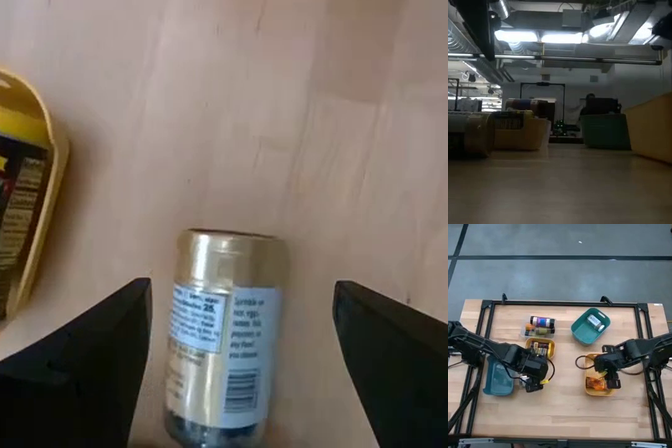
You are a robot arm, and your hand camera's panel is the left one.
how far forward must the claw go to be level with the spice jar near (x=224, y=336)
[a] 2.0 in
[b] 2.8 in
[b]
